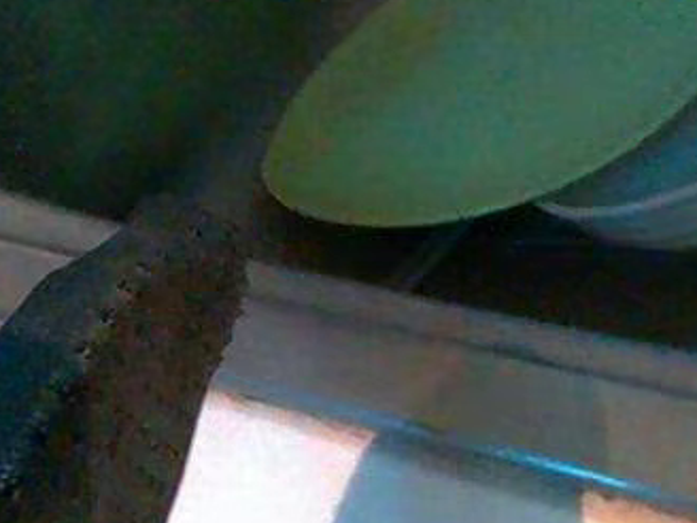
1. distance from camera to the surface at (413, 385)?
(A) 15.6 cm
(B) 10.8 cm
A
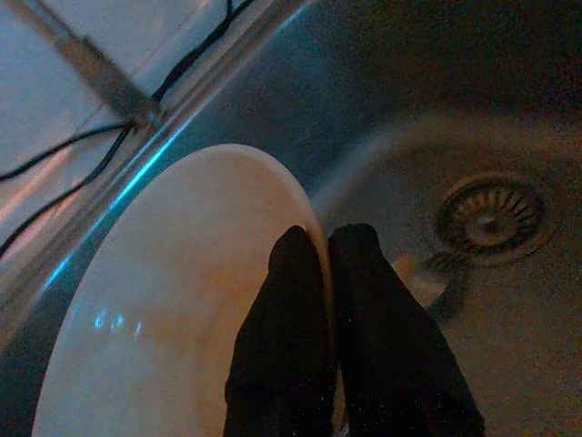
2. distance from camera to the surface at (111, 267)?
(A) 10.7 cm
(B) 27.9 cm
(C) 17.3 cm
C
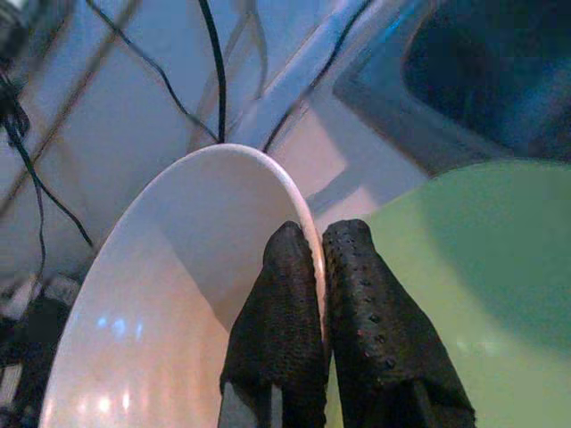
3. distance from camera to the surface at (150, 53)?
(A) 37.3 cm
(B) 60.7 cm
A
